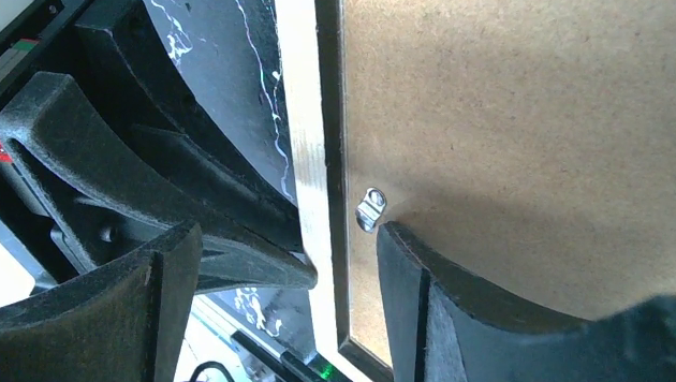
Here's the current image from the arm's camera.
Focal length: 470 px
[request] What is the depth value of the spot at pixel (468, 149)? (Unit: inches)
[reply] 4.6 inches.
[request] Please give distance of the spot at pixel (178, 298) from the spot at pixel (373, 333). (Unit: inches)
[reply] 4.3 inches.
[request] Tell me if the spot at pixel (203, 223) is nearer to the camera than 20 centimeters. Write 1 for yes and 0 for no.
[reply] 1
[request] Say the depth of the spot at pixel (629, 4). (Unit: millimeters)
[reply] 78 millimeters.
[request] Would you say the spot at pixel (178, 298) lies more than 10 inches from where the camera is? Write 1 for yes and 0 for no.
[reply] 0
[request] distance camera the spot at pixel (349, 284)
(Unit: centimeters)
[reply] 20.1 centimeters.
